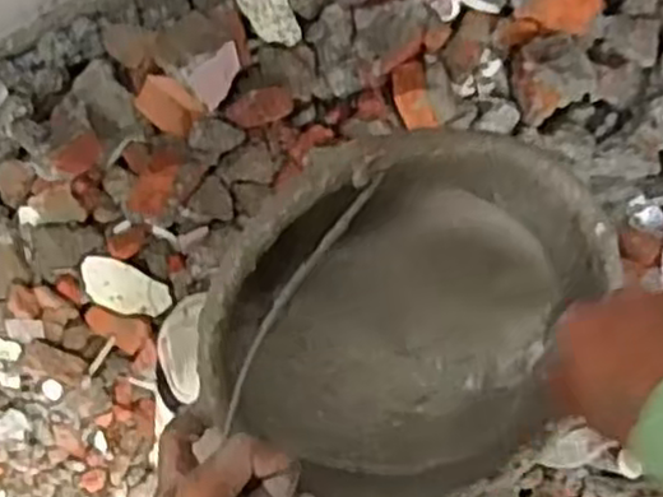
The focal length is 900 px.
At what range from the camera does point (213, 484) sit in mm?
424

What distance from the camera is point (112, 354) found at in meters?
1.316

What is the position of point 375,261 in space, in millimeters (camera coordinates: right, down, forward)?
(23, 11, 616)

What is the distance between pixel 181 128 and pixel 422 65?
1.127 ft

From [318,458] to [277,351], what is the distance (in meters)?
0.073

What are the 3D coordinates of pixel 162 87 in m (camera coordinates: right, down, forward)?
(-0.256, -0.235, 1.336)

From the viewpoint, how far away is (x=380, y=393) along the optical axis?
1.960ft

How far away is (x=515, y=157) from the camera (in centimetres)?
56.4

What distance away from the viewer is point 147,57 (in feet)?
4.400

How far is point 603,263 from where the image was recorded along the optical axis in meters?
0.608

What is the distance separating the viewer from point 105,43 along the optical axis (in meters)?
1.402

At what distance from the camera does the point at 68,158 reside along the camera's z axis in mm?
1298

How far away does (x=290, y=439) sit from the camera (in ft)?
1.862

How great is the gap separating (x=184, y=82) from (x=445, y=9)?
39.0cm

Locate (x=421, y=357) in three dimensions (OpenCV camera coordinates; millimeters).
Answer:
(53, 73, 615)
